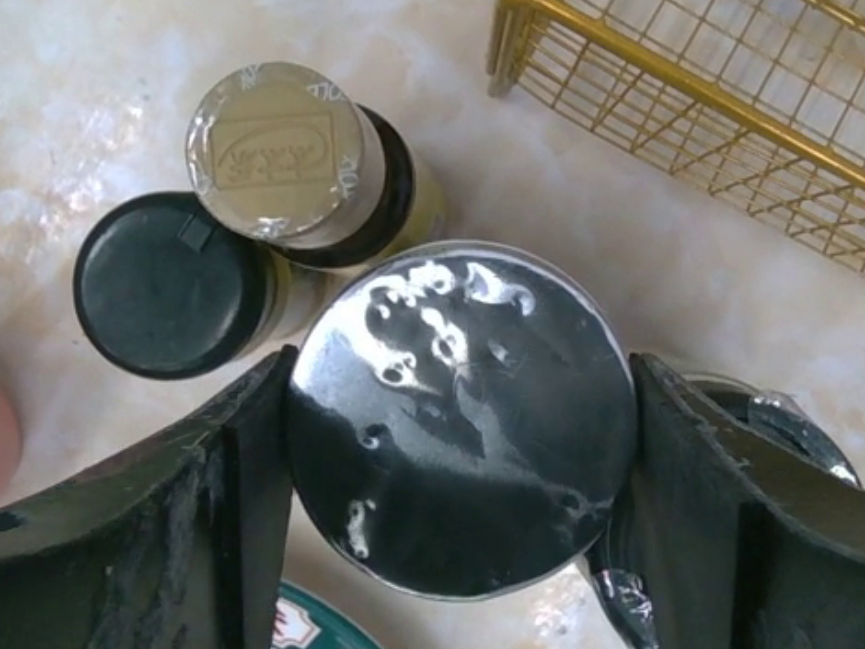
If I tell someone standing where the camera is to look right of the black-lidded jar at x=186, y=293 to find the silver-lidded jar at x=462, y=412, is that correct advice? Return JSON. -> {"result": "yes"}
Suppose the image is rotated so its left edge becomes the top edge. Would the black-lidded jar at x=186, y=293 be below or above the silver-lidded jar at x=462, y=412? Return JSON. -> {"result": "above"}
